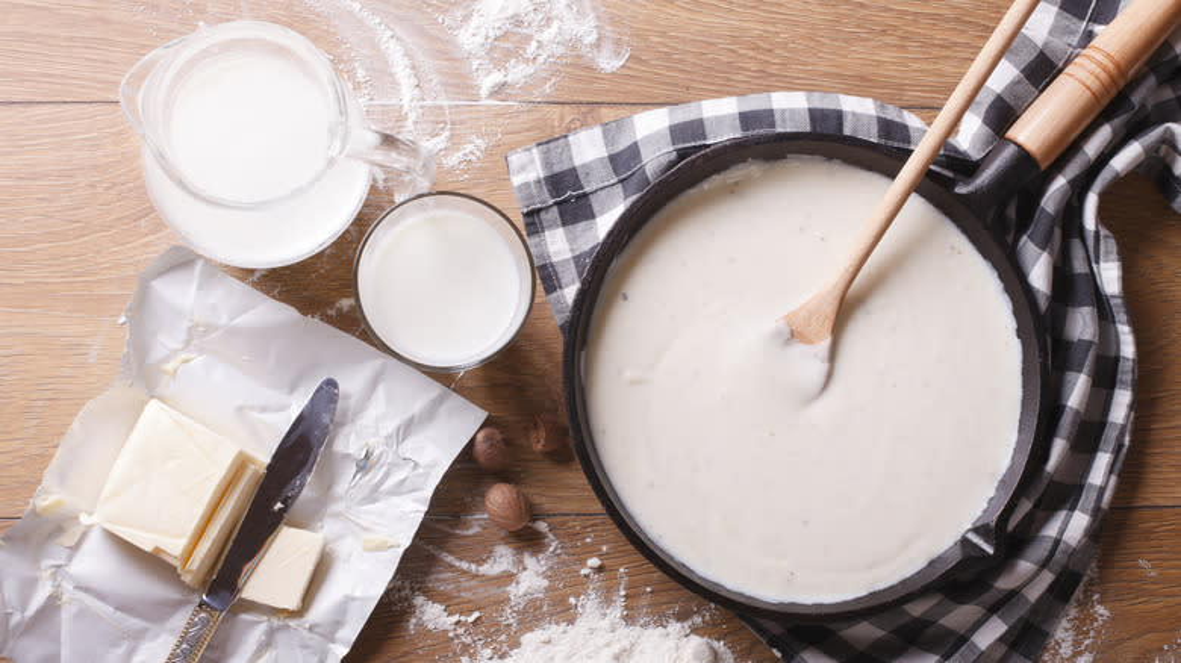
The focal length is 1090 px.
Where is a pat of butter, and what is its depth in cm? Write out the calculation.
Location: (167, 482)
Endpoints: (135, 545), (197, 423)
Apparent size = √((197 − 135)² + (545 − 423)²) = 137 px
Real size ≈ 7.4 cm
Depth = focal length × real size ÷ apparent size = 1090 × 7.4 ÷ 137 = 58.9 cm
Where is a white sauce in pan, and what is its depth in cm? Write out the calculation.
Location: (769, 400)
Endpoints: (642, 233), (957, 536)
Apparent size = √((957 − 642)² + (536 − 233)²) = 437 px
Real size ≈ 22.1 cm
Depth = focal length × real size ÷ apparent size = 1090 × 22.1 ÷ 437 = 55.1 cm
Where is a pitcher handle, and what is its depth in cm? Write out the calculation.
Location: (394, 159)
Endpoints: (353, 133), (432, 180)
Apparent size = √((432 − 353)² + (180 − 133)²) = 92 px
Real size ≈ 4.8 cm
Depth = focal length × real size ÷ apparent size = 1090 × 4.8 ÷ 92 = 56.9 cm
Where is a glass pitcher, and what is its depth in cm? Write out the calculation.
Location: (256, 143)
Endpoints: (123, 79), (417, 191)
Apparent size = √((417 − 123)² + (191 − 79)²) = 315 px
Real size ≈ 16.6 cm
Depth = focal length × real size ÷ apparent size = 1090 × 16.6 ÷ 315 = 57.4 cm
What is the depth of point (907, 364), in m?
0.549
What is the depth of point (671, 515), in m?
0.551
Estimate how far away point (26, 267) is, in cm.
62.2
